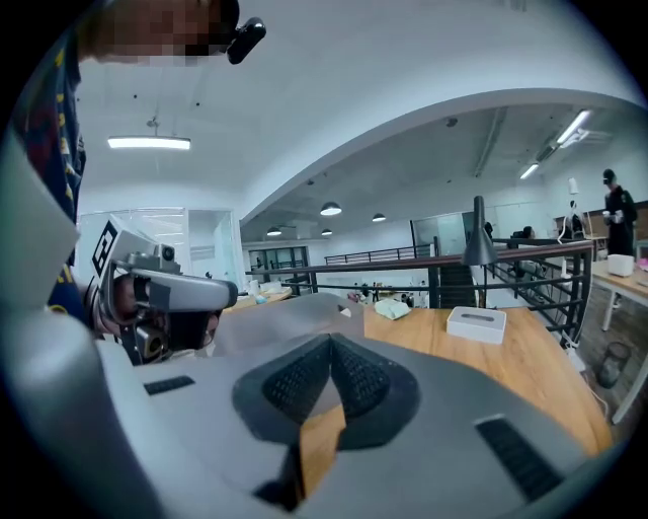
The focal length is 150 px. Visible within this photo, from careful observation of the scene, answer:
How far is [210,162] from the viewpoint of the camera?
2.296 m

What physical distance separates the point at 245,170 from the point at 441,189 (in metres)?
6.016

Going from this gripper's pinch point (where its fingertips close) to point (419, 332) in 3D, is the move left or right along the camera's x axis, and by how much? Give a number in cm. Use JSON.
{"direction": "right", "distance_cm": 36.9}

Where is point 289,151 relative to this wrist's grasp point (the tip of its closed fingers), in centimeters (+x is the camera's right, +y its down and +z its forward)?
(-58.2, -155.3, 173.2)

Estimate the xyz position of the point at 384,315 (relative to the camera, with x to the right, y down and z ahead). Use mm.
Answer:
(280, 302, 751)

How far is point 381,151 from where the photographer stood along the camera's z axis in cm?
305.5

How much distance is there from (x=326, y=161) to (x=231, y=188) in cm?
253.1

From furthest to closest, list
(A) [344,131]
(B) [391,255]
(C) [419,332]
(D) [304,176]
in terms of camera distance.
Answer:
(B) [391,255] > (D) [304,176] > (A) [344,131] > (C) [419,332]

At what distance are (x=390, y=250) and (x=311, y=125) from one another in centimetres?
574.3

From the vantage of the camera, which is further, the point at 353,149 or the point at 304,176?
the point at 304,176

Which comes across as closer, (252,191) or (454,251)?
(252,191)

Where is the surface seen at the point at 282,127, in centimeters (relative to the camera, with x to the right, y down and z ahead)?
(-73.6, -201.1, 184.7)

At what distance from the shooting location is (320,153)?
1.449 m

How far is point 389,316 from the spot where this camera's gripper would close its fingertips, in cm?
71.2

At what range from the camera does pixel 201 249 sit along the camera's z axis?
370.7 cm

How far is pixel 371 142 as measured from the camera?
1.234 meters

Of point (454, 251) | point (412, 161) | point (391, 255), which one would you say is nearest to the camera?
point (412, 161)

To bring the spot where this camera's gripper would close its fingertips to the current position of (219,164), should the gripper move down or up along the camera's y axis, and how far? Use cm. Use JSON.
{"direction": "up", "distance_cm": 203.2}

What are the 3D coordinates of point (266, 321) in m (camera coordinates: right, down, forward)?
(-0.193, 0.190, 0.418)

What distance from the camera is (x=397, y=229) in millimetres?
6110

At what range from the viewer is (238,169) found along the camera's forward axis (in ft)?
9.332

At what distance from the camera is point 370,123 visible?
1051 millimetres

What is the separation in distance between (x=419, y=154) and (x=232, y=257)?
5.108m

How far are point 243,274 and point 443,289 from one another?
3.395 metres

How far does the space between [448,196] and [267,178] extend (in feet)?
18.610

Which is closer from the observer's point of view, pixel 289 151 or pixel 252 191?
pixel 289 151

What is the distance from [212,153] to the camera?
2.140m
